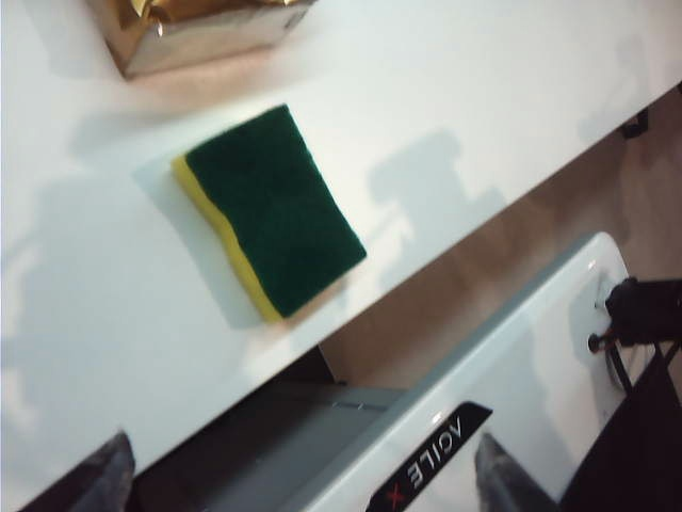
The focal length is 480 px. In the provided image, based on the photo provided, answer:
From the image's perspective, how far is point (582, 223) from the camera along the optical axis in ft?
6.02

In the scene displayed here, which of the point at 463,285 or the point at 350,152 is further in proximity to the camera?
the point at 463,285

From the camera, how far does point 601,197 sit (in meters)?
1.93

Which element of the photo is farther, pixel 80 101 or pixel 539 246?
pixel 539 246

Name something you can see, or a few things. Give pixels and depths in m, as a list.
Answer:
- sponge (271,208): 0.267 m
- tissue pack (197,32): 0.237 m

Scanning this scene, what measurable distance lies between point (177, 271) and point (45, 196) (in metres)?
0.07

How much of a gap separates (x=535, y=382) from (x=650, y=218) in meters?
2.10

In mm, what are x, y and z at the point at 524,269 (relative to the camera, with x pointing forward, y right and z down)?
(1608, 579, 40)

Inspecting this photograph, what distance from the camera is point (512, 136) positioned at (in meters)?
0.43

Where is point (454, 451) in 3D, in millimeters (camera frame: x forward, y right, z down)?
(365, 78, 146)

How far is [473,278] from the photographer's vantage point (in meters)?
1.47

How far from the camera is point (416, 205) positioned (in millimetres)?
366

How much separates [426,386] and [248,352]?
156mm

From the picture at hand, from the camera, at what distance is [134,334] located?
25.0 centimetres

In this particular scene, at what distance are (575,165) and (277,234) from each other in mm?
1853

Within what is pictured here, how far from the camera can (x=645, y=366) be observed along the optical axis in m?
0.53

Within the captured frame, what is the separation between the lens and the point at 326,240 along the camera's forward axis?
28.4cm
